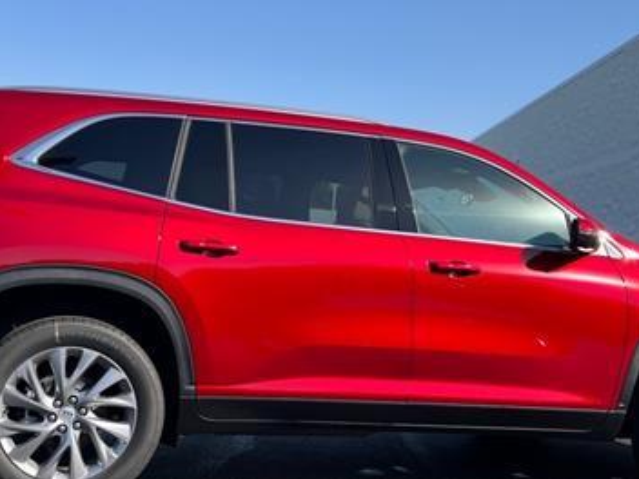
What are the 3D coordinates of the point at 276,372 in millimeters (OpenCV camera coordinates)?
(-207, 647, 4093)

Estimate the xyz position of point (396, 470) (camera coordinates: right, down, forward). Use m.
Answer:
(0.46, 1.38, 5.01)

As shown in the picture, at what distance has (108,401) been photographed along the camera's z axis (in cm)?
391

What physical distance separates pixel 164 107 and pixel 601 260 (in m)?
2.39

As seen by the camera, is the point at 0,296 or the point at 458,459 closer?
the point at 0,296

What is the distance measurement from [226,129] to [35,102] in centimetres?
93

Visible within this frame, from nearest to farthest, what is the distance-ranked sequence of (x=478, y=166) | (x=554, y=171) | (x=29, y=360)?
(x=29, y=360) < (x=478, y=166) < (x=554, y=171)

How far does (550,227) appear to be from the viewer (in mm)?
4581

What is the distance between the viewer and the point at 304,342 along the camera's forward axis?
4.10m

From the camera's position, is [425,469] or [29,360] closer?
[29,360]

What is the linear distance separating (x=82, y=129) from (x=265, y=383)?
1.51m

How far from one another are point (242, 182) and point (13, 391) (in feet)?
4.79

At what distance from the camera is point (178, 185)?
4.11 metres

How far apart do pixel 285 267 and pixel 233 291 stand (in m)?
0.28

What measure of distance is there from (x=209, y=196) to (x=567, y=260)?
1.87m

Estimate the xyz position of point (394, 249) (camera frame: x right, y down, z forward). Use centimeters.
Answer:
(37, 5, 422)

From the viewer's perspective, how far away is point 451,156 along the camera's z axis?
4587 millimetres

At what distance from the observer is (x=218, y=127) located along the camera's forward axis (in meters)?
4.27

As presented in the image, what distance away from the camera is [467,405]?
431cm

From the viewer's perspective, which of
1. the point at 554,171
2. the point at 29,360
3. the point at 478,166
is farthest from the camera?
the point at 554,171

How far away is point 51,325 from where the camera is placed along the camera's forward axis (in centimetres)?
390

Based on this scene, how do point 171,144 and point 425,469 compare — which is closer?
point 171,144

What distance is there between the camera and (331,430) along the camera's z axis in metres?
4.21
